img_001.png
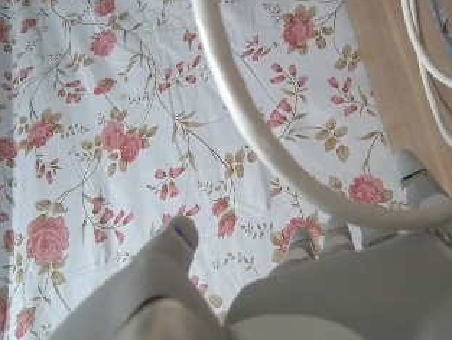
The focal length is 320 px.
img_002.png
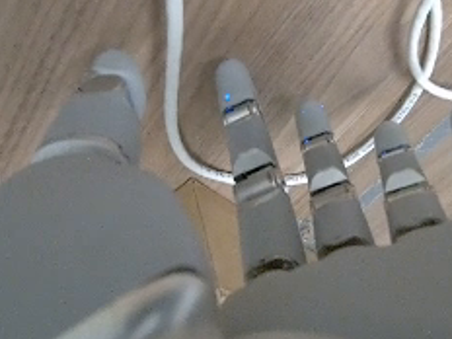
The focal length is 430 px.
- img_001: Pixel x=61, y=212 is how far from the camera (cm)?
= 61.6
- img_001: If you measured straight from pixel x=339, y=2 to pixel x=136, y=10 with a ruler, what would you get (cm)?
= 42.3
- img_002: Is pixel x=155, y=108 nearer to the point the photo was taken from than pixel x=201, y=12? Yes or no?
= no
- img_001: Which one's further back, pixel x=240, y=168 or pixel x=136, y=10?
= pixel x=136, y=10
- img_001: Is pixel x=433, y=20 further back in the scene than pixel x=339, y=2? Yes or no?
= no
